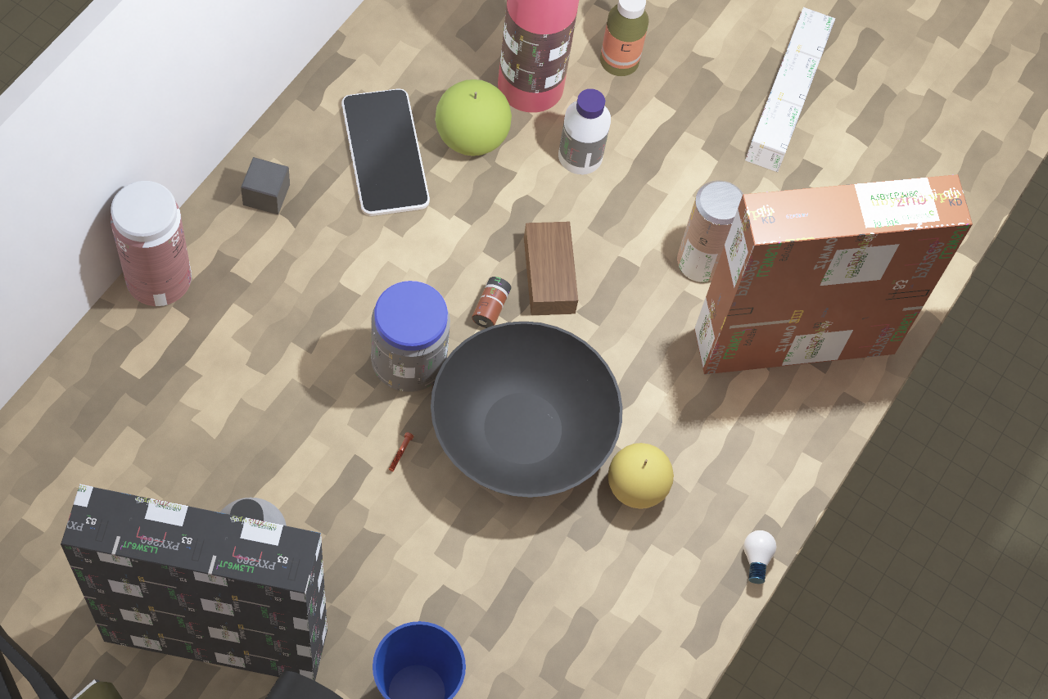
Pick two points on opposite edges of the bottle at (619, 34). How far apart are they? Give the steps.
Real span ≈ 4.4 cm
Endpoints: (605, 32), (644, 40)
Span in the image = √((644 - 605)² + (40 - 32)²) = 40 px
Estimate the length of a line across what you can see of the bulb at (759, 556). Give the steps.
Real span ≈ 5.2 cm
Endpoints: (759, 530), (759, 583)
Span in the image = 583 - 530 = 53 px
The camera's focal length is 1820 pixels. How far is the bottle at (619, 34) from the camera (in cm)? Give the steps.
Depth = focal length · real span / span in the image = 1820 · 4.4 / 40 = 200.2 cm
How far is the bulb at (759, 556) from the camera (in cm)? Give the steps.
Depth = focal length · real span / span in the image = 1820 · 5.2 / 53 = 178.6 cm
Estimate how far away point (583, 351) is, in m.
1.88
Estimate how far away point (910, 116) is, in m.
2.10
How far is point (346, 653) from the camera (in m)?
1.77
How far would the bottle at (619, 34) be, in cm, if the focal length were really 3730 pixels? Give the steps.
Depth = focal length · real span / span in the image = 3730 · 4.4 / 40 = 410.3 cm
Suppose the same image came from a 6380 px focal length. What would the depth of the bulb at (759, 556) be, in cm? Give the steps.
Depth = focal length · real span / span in the image = 6380 · 5.2 / 53 = 626.0 cm
